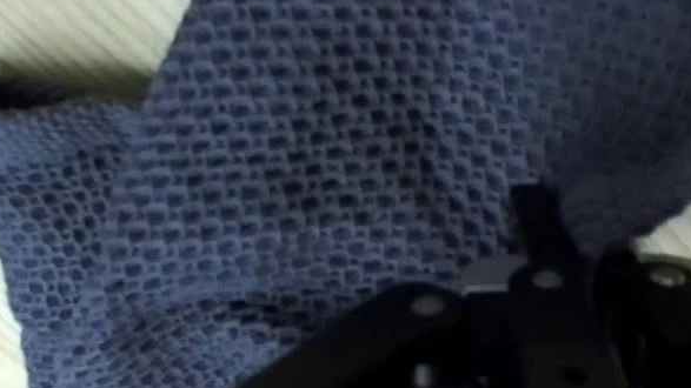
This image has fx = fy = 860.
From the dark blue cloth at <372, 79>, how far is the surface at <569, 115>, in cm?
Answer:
4.1cm.
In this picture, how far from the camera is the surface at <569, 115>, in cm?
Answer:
16.9cm.
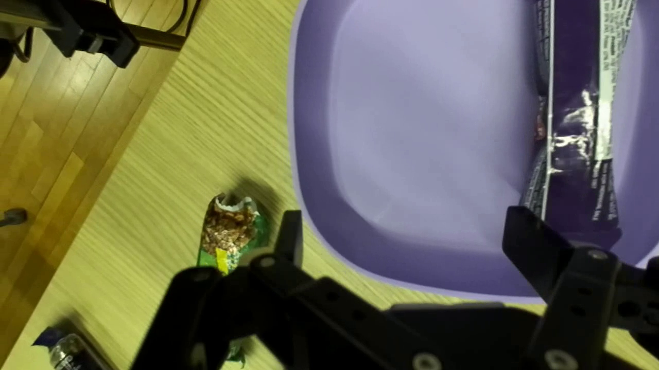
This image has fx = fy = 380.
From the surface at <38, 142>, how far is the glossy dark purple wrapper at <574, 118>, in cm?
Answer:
156.9cm.
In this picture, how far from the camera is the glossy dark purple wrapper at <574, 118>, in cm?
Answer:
15.8cm.
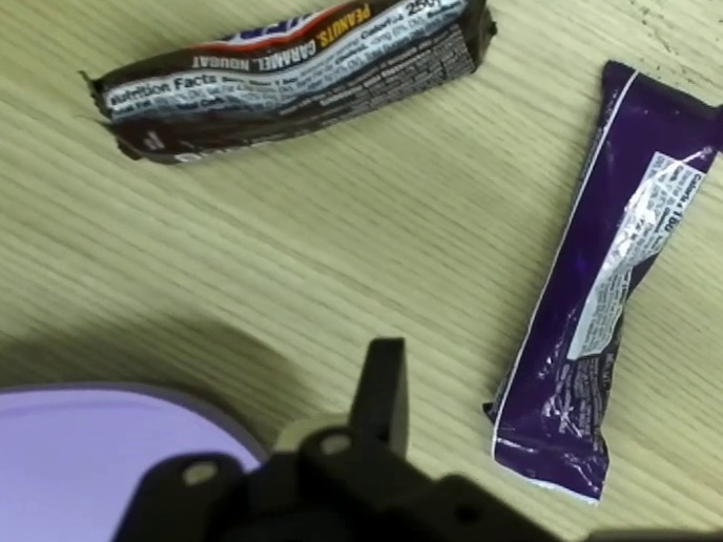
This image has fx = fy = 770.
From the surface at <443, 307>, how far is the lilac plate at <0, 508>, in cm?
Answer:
19.2cm.
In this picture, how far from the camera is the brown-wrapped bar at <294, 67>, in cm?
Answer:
24.0cm.
